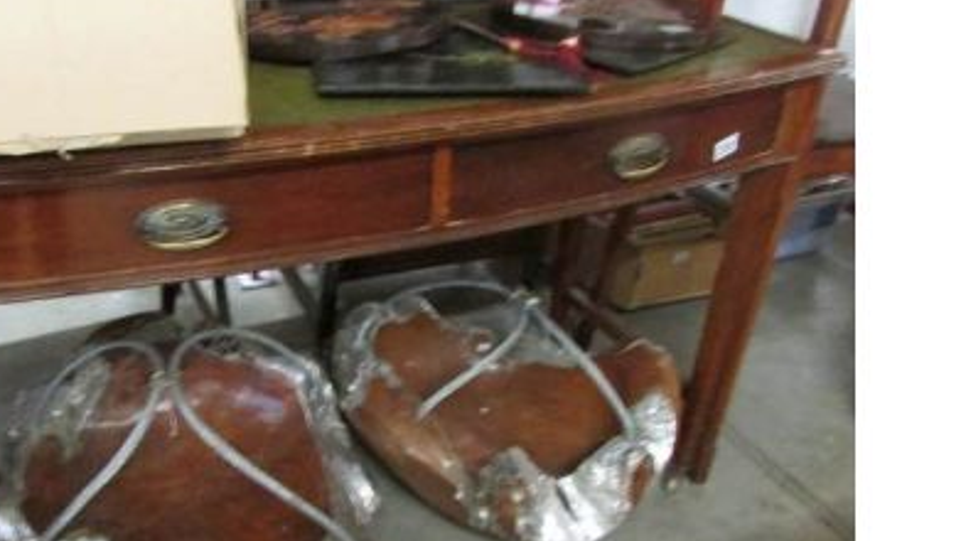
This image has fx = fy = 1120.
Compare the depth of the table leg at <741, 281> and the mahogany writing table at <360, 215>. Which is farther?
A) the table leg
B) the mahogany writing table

A

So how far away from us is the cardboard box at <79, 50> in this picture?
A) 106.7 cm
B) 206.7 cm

A

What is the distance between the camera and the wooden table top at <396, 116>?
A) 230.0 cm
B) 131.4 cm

B

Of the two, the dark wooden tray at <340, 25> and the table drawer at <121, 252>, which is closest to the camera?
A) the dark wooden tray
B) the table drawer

B

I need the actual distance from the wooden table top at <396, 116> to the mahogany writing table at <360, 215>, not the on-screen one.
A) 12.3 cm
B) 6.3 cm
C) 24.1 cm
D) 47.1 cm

A

